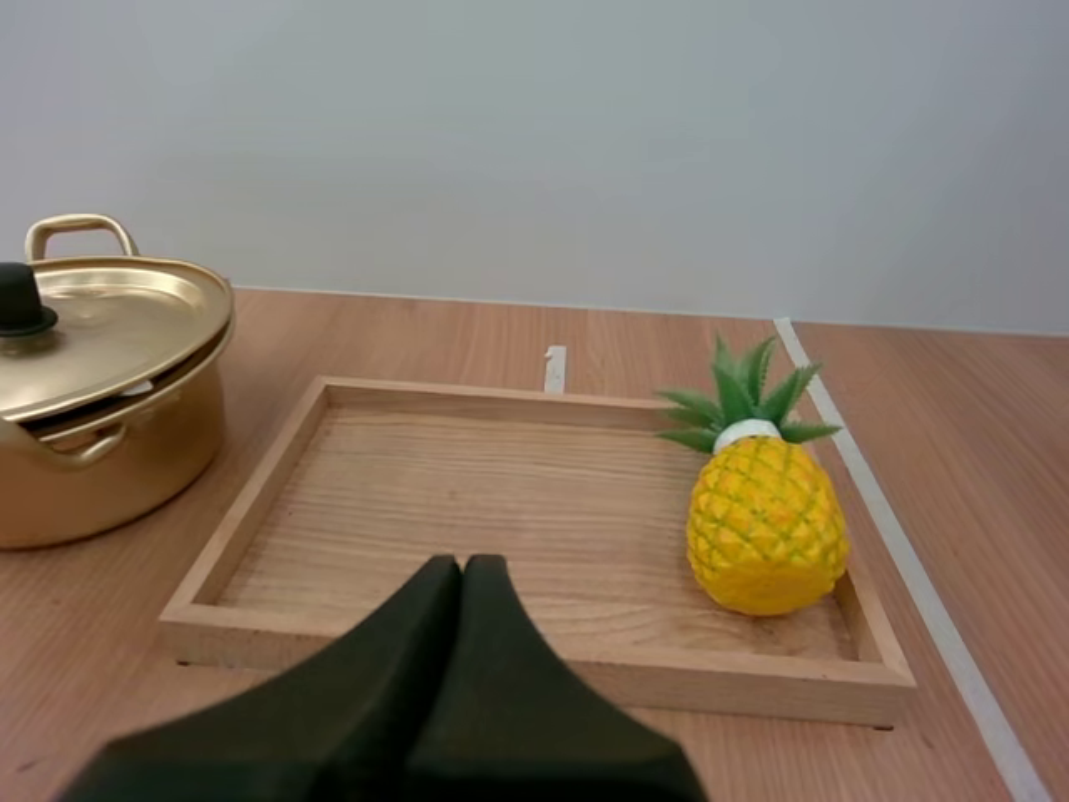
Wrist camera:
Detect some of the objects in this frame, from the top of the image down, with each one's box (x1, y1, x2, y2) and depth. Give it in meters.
- gold metal pot: [0, 216, 234, 548], 0.247 m
- gold pot lid: [0, 216, 232, 421], 0.288 m
- yellow toy pineapple: [660, 338, 849, 617], 0.223 m
- wooden tray: [162, 378, 914, 725], 0.312 m

